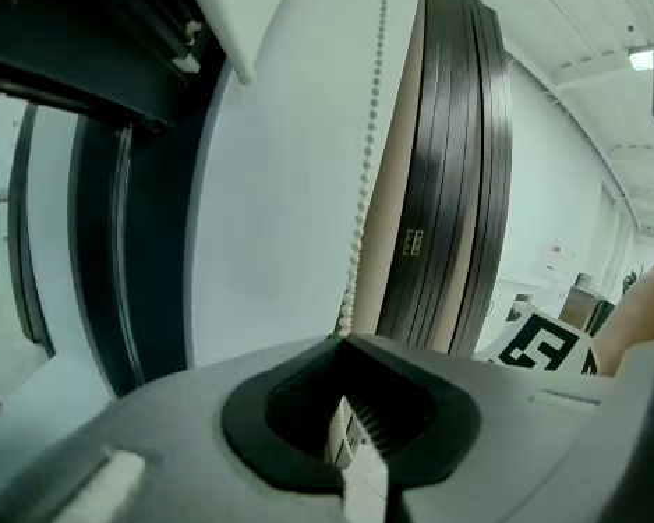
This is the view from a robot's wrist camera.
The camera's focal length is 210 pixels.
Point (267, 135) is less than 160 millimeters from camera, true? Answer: No.
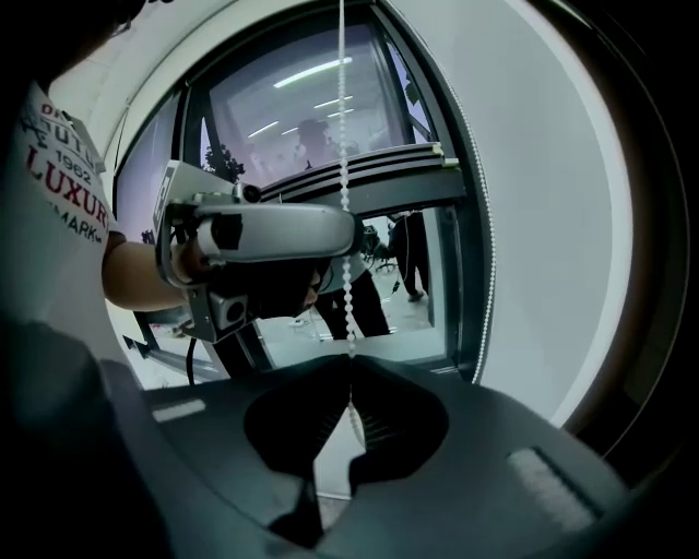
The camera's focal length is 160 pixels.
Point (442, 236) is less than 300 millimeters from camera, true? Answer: No.
